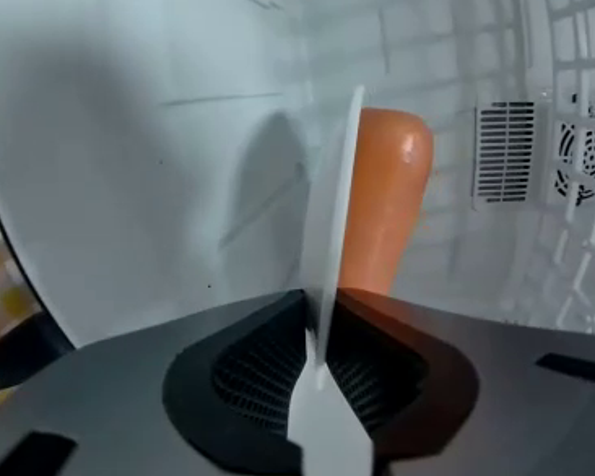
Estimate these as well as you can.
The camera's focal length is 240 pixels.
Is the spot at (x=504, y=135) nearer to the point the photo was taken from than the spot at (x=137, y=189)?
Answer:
no
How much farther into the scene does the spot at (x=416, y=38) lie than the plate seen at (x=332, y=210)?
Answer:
about 2.6cm
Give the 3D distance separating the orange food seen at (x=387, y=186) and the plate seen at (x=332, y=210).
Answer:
about 3.1cm
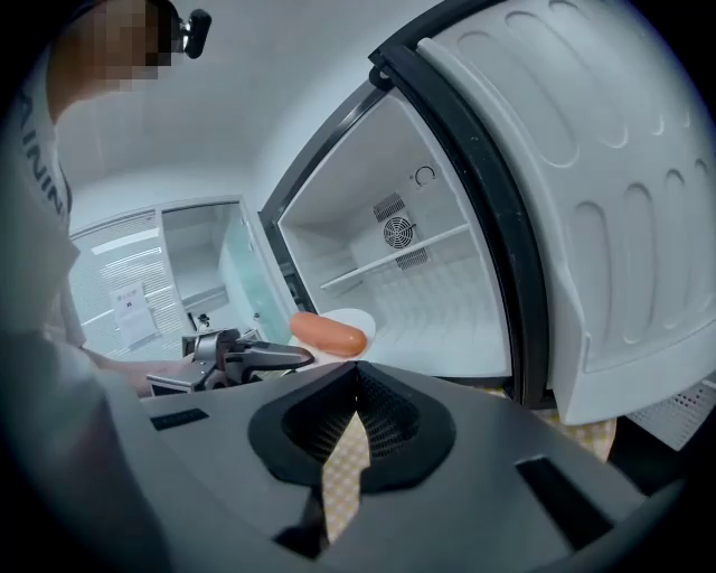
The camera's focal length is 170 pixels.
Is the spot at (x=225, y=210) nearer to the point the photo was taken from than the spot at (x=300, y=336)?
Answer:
no
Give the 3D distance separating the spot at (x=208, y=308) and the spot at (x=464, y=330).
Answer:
about 368.4cm
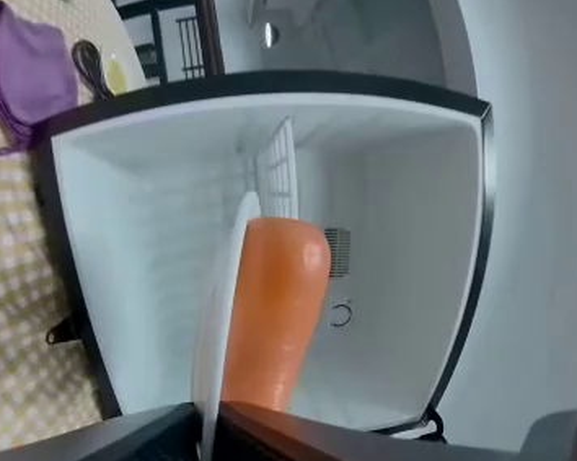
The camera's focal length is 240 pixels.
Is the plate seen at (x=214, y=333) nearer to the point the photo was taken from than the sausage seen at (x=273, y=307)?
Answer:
yes
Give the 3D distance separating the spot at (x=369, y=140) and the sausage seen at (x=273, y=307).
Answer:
about 26.8cm
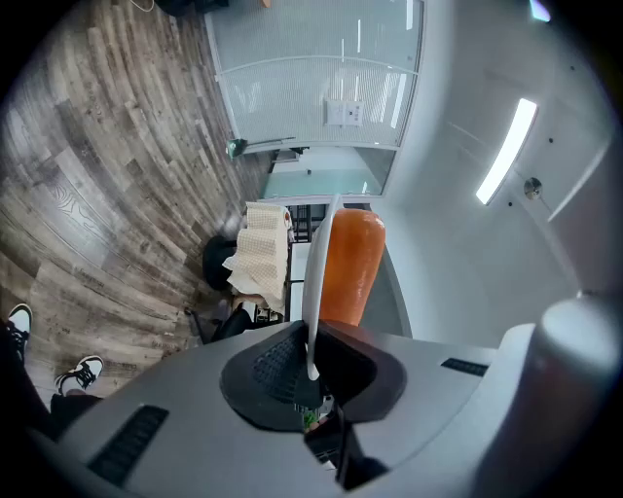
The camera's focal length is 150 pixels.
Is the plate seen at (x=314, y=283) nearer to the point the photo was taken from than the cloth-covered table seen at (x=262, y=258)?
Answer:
yes
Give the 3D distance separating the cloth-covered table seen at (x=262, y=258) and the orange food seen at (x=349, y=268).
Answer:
about 80.6cm
